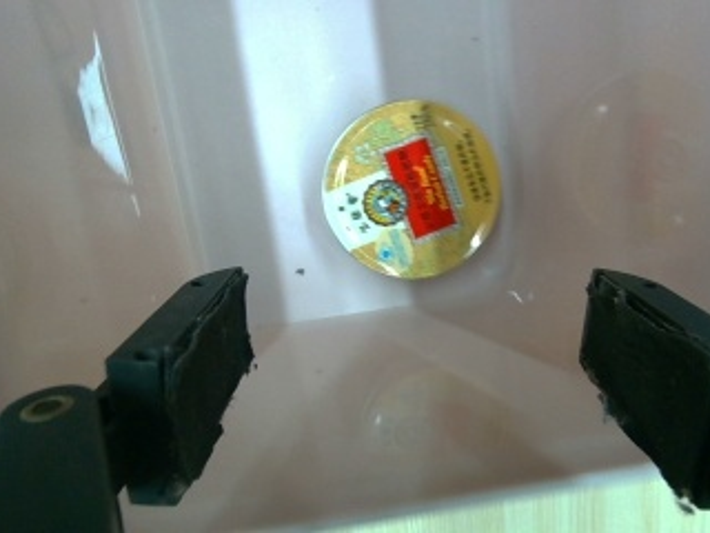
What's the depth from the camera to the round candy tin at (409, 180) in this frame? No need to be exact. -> 0.19 m.
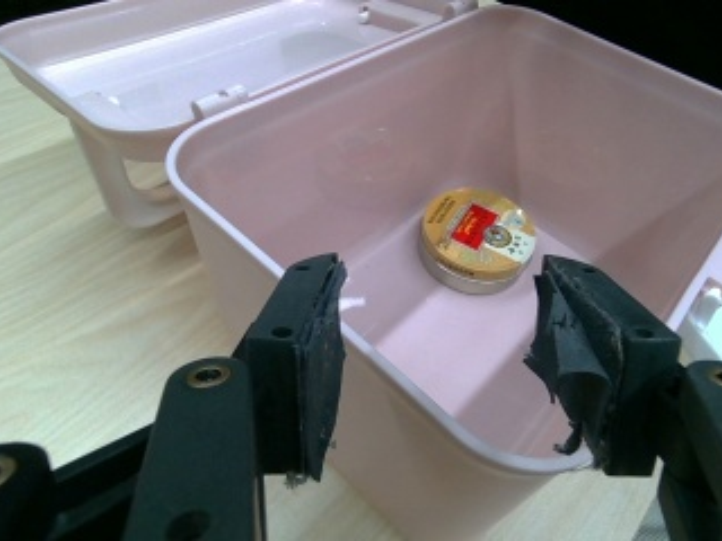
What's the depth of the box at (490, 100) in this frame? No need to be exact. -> 0.29 m.
